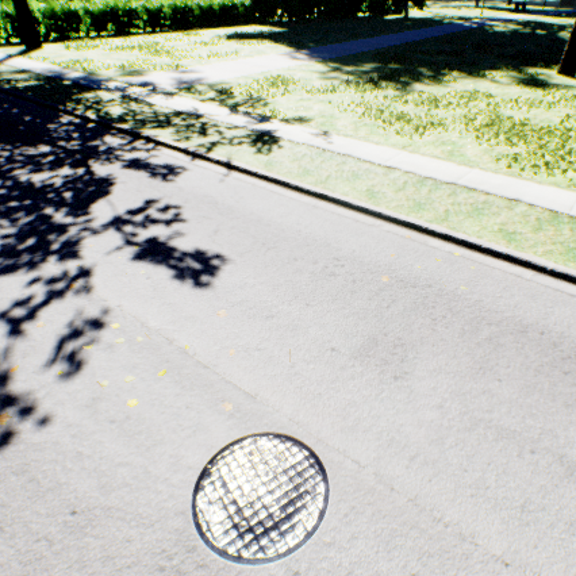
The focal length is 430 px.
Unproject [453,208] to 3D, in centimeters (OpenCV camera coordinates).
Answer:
(310, -147, 778)

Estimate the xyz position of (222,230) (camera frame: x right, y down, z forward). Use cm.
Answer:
(-108, -98, 753)

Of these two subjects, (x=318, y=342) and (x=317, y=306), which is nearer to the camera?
(x=318, y=342)

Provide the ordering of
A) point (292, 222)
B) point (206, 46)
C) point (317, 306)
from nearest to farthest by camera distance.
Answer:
point (317, 306), point (292, 222), point (206, 46)

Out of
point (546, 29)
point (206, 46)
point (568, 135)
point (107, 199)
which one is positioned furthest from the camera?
point (546, 29)

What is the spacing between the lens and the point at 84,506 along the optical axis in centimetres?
374

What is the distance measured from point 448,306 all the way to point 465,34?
3556 cm

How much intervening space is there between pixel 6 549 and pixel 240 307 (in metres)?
3.23

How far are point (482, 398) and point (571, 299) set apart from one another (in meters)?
2.52

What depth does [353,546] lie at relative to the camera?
10.9 feet

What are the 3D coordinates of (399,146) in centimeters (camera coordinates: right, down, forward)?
(292, -367, 1099)

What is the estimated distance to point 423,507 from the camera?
3.51 m

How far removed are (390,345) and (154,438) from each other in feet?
8.91

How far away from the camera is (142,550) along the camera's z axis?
3420 millimetres

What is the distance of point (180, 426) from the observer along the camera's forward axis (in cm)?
432

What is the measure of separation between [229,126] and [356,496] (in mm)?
10784

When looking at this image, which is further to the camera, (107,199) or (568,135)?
(568,135)

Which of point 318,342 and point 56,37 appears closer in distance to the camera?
point 318,342

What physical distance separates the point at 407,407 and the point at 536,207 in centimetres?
559

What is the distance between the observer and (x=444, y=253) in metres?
6.75

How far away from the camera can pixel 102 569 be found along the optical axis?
3.34 meters

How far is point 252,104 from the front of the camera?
1454 cm

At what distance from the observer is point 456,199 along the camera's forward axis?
811cm
